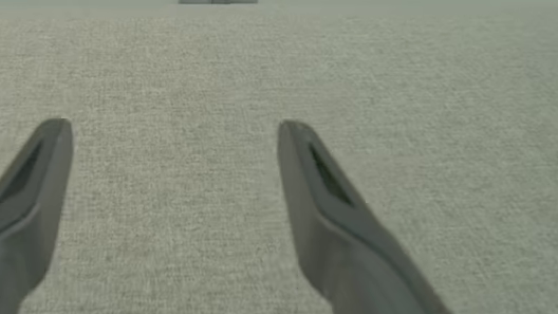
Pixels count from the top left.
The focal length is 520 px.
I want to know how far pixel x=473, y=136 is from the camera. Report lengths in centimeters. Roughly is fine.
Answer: Roughly 26 cm
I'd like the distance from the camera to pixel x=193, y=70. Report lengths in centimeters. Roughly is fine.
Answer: Roughly 27 cm
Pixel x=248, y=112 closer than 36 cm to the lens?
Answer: Yes
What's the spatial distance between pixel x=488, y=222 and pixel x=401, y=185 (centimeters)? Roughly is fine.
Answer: Roughly 3 cm
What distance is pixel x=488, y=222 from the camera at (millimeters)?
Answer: Roughly 215 mm
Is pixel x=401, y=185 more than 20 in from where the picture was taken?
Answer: No
